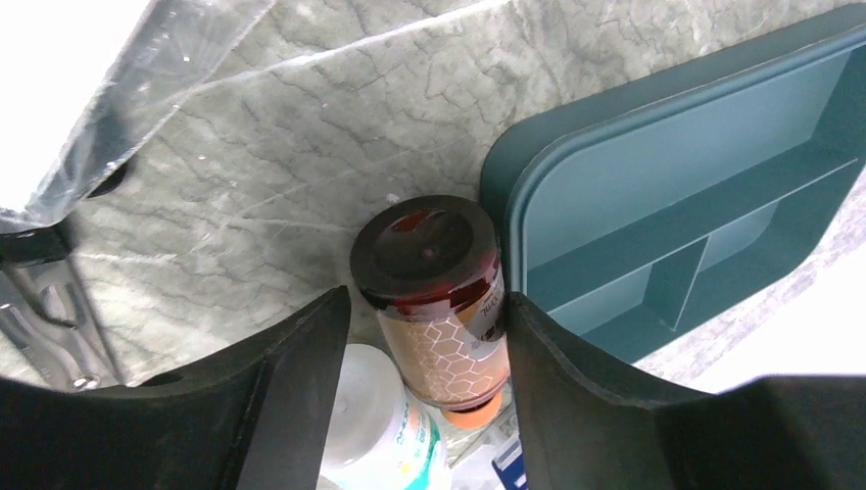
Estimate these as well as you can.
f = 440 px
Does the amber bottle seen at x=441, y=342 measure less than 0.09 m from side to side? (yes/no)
yes

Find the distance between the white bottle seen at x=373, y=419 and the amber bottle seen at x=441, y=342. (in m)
0.042

